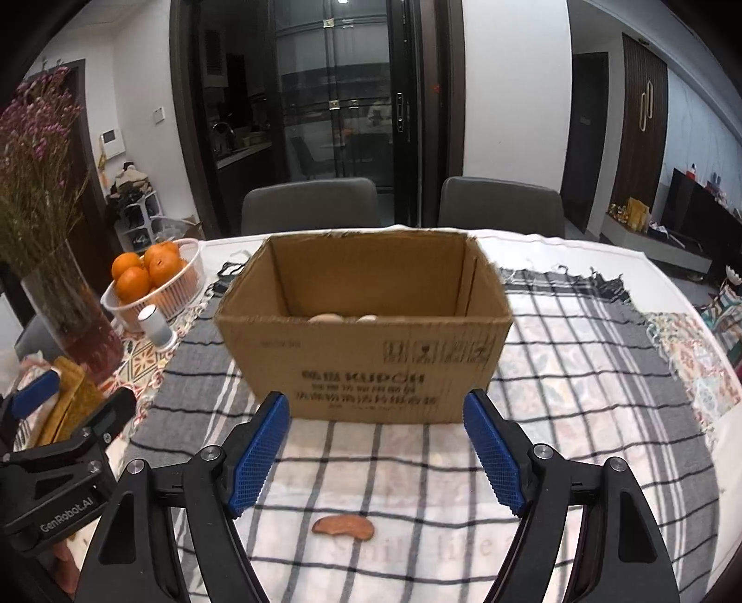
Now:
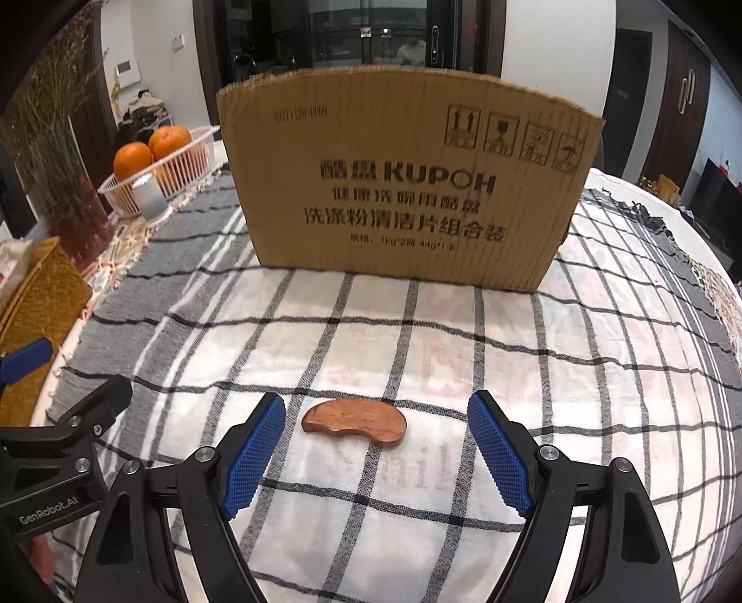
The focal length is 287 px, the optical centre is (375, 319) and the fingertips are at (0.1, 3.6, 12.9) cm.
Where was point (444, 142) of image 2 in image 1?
[384, 361]
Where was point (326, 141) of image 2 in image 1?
[302, 360]
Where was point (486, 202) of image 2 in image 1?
[420, 387]
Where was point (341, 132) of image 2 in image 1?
[312, 356]
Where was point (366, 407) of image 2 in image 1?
[349, 519]
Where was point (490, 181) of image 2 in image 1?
[420, 377]
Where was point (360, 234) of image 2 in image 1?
[335, 405]
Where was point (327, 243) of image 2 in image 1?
[313, 407]
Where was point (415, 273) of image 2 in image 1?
[379, 420]
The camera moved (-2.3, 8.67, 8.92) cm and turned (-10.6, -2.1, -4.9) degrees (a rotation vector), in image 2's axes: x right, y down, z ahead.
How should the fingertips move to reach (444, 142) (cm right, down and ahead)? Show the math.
In image 1: (384, 361)
Lens distortion: too large to triangulate
Depth by eye ≈ 12.8 cm
Right of the camera ≈ 3.7 cm
Down from the camera ≈ -9.4 cm
Offset = (right, down, depth) - fingertips = (3.7, -9.4, 12.8) - (0.1, 3.6, 12.9) = (3.6, -13.0, -0.1) cm
If I closed now, would that point be between the fingertips? no
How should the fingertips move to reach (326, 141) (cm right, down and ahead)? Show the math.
In image 1: (302, 360)
Lens distortion: too large to triangulate
Depth by eye ≈ 13.6 cm
Right of the camera ≈ -2.7 cm
Down from the camera ≈ -9.9 cm
Offset = (right, down, depth) - fingertips = (-2.7, -9.9, 13.6) - (0.1, 3.6, 12.9) = (-2.8, -13.5, 0.7) cm
If I closed now, would that point be between the fingertips? no
